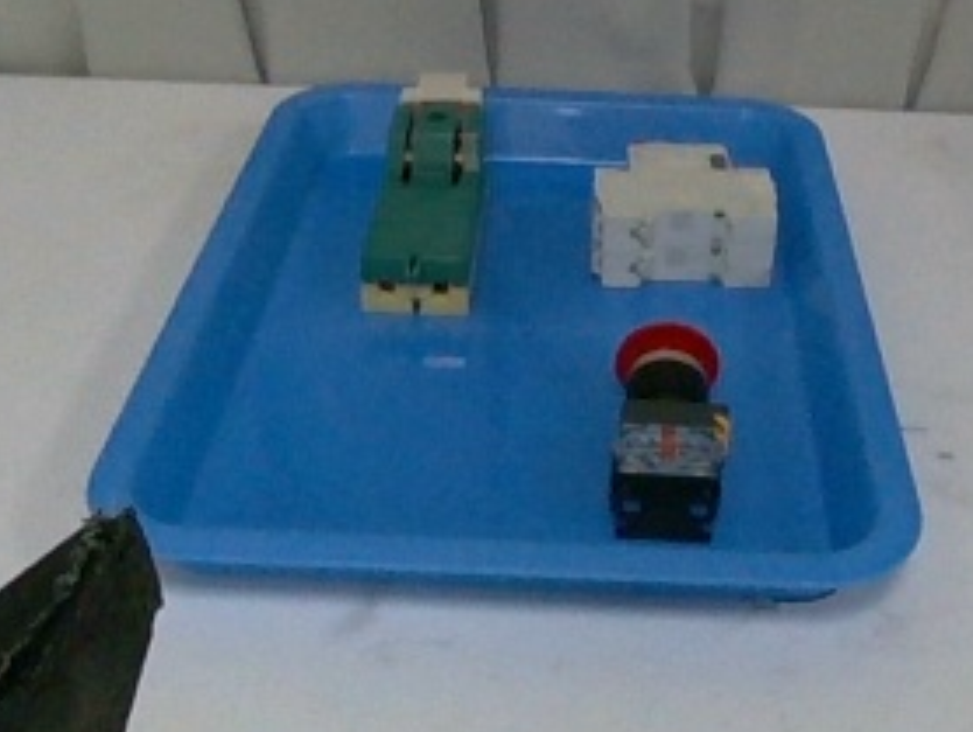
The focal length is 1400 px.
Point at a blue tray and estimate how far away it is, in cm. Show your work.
Pixel: (295, 425)
Edges: (172, 318), (881, 358)
Apparent size = √((881 − 172)² + (358 − 318)²) = 710 px
Real size ≈ 26.2 cm
Depth = focal length × real size / apparent size = 1400 × 26.2 / 710 = 51.7 cm
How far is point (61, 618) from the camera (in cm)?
8.5
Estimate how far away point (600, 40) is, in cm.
71.3
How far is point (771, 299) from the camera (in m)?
0.591
